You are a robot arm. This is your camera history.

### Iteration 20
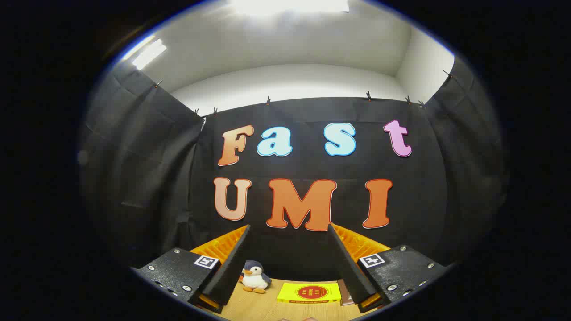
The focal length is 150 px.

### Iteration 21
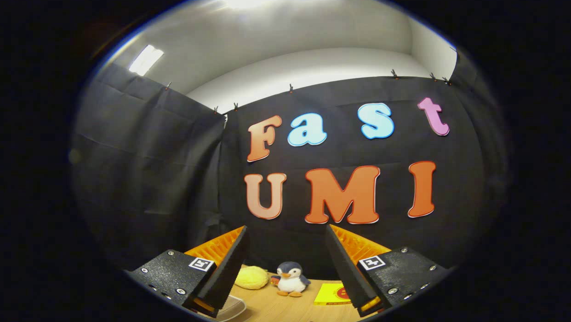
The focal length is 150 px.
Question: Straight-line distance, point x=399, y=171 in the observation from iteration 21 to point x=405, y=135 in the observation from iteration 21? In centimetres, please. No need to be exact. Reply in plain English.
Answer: In the real scene, point x=399, y=171 in the observation from iteration 21 and point x=405, y=135 in the observation from iteration 21 are separated by 21 centimetres, point to point.

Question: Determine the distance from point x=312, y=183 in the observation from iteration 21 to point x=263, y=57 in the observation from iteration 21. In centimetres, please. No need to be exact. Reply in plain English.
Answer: The estimated distance from point x=263, y=57 in the observation from iteration 21 to point x=312, y=183 in the observation from iteration 21 is 238 centimetres.


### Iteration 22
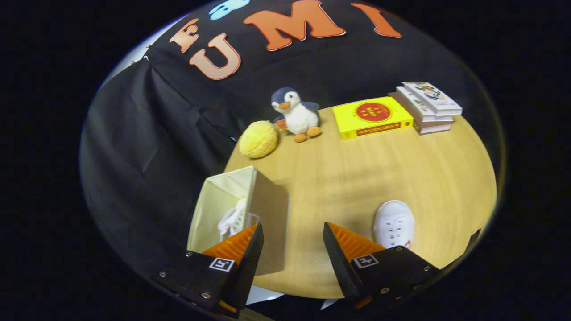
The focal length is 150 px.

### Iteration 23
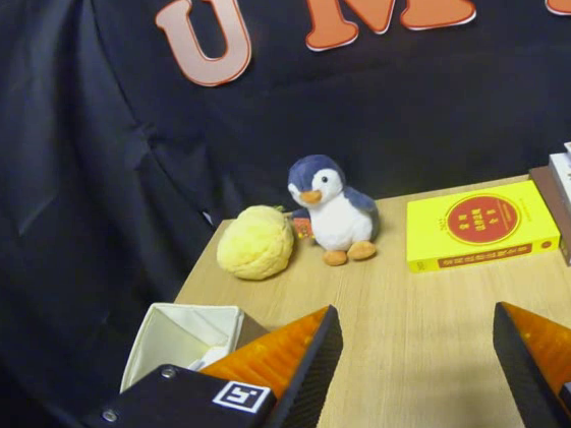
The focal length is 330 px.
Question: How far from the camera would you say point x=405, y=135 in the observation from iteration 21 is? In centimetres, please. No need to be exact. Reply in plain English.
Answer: The z-distance from the camera to point x=405, y=135 in the observation from iteration 21 is 55 centimetres.

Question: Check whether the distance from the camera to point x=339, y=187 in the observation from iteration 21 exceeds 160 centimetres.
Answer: no

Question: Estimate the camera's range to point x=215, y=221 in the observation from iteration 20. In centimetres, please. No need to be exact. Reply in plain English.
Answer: Measured from the camera, point x=215, y=221 in the observation from iteration 20 is 88 centimetres away.

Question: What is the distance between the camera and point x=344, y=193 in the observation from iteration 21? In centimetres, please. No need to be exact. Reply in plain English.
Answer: From the lens, point x=344, y=193 in the observation from iteration 21 is about 66 centimetres away.

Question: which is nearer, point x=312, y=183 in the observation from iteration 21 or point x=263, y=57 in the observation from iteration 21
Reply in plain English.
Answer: Between point x=312, y=183 in the observation from iteration 21 and point x=263, y=57 in the observation from iteration 21, the lens is nearest to point x=312, y=183 in the observation from iteration 21.

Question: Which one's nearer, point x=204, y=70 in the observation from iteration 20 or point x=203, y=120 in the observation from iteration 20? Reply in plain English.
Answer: Between point x=204, y=70 in the observation from iteration 20 and point x=203, y=120 in the observation from iteration 20, the one that comes first in depth is point x=203, y=120 in the observation from iteration 20.

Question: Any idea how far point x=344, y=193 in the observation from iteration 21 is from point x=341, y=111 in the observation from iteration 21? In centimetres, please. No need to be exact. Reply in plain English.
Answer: Point x=344, y=193 in the observation from iteration 21 and point x=341, y=111 in the observation from iteration 21 sit about 52 centimetres from each other.

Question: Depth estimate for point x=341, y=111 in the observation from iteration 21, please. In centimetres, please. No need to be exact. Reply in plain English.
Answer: From where the picture was taken, point x=341, y=111 in the observation from iteration 21 is about 78 centimetres away.

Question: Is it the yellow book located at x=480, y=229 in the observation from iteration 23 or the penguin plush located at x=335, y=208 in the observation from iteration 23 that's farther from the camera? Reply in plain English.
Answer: Between the yellow book located at x=480, y=229 in the observation from iteration 23 and the penguin plush located at x=335, y=208 in the observation from iteration 23, the more distant from the lens is the penguin plush.

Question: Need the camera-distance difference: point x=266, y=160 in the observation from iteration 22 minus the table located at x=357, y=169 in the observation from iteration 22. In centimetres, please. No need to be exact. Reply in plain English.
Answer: Taking the table located at x=357, y=169 in the observation from iteration 22 as the reference, point x=266, y=160 in the observation from iteration 22 is farther away by 19 centimetres.

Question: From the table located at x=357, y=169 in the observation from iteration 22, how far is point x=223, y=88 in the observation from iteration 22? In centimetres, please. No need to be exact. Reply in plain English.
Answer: The direct distance between the table located at x=357, y=169 in the observation from iteration 22 and point x=223, y=88 in the observation from iteration 22 works out to 85 centimetres.

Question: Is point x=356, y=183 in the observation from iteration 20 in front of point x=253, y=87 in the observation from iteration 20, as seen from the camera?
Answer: yes

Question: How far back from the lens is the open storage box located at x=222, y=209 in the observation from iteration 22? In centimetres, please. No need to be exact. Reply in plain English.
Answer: The distance from the camera to the open storage box located at x=222, y=209 in the observation from iteration 22 is 39 centimetres.

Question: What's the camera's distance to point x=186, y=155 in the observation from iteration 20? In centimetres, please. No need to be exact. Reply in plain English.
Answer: Point x=186, y=155 in the observation from iteration 20 lies at roughly 102 centimetres from the camera.

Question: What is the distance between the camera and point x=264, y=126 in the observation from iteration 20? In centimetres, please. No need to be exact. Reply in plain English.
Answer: Relative to the camera, point x=264, y=126 in the observation from iteration 20 sits at a depth of 99 centimetres.

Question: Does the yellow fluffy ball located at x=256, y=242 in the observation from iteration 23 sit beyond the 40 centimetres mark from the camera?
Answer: yes

